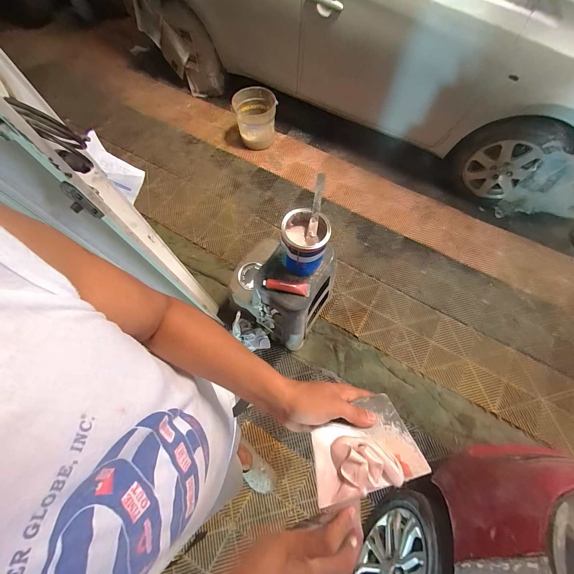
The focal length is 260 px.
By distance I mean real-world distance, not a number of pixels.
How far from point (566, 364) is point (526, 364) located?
217mm

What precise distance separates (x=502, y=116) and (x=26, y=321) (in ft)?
6.907

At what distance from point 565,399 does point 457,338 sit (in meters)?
0.554

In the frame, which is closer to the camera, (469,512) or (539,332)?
(469,512)

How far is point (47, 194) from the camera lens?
442mm

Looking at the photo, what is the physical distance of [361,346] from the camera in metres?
1.455

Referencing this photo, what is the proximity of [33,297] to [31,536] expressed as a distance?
161 millimetres

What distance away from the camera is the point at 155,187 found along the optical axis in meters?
1.868

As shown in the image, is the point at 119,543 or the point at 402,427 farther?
the point at 402,427

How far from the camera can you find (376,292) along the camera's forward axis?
1606mm

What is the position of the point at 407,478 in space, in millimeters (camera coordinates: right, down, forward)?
(148, 237, 315)

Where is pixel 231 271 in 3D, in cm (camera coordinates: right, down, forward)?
(-35.1, -9.9, 160.3)

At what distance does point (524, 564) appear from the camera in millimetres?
594

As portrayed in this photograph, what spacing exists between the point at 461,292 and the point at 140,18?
2984mm

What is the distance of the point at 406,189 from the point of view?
6.310 feet

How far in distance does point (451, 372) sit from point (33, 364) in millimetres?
1725

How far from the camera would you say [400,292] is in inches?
63.42

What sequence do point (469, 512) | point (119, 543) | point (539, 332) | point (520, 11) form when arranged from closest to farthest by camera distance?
point (119, 543) → point (469, 512) → point (520, 11) → point (539, 332)

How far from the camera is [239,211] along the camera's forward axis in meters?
1.769

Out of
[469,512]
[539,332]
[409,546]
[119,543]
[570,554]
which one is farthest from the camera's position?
[539,332]

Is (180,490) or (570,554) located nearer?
(180,490)

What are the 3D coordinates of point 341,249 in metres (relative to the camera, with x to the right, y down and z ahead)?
(0.367, -0.256, 1.724)

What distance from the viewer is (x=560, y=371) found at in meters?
1.404
